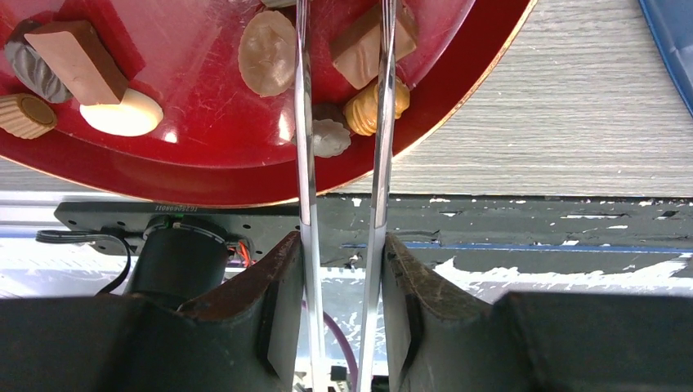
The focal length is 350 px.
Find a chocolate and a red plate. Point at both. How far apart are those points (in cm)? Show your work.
Chocolate: pixel (65, 42), depth ~ 14.4 cm
Red plate: pixel (215, 159), depth ~ 22.1 cm
Offset across the image ~ 5.2 cm
Depth offset = 22.1 - 14.4 = 7.7 cm
Total distance = sqrt(offset across the image**2 + depth offset**2) = sqrt(5.2**2 + 7.7**2) = 9.3 cm
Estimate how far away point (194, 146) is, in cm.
21.3
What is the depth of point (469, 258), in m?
0.30
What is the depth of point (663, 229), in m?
0.26
